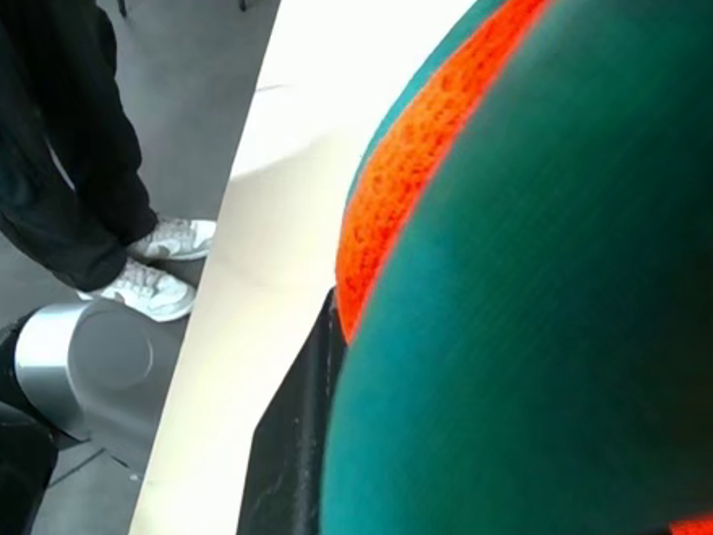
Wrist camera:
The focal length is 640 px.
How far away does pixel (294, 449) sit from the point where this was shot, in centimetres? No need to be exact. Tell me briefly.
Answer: About 6 cm from the camera.
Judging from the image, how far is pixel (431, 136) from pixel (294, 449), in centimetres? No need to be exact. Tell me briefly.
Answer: It's about 3 cm.
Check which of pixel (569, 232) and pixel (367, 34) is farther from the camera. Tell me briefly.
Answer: Pixel (367, 34).
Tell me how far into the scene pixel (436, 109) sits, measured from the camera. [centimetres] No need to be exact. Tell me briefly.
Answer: Approximately 6 cm.
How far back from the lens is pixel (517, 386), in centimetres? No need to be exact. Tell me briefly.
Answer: 6 cm.
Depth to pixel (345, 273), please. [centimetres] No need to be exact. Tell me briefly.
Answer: It's roughly 7 cm from the lens.
